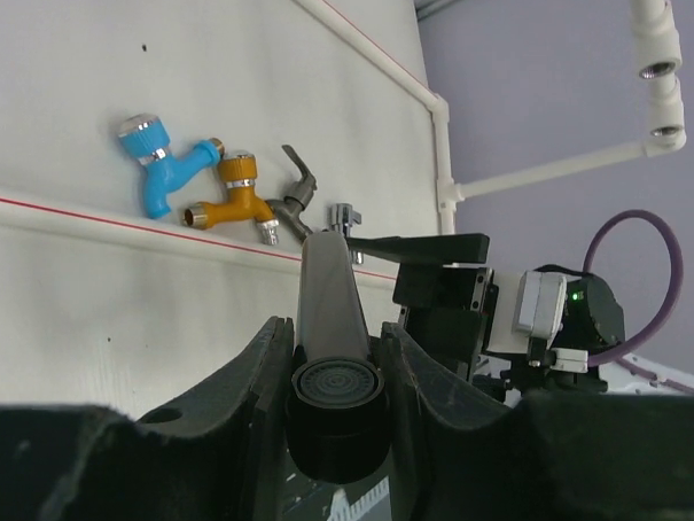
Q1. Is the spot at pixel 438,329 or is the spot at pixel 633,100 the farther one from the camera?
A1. The spot at pixel 633,100.

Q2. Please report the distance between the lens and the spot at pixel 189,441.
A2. 4.4 cm.

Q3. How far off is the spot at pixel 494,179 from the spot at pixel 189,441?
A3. 82.8 cm.

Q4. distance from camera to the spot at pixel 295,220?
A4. 53.2 cm.

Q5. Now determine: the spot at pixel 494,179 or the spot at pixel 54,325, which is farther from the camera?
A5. The spot at pixel 494,179.

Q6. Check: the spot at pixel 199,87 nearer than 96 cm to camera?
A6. Yep.

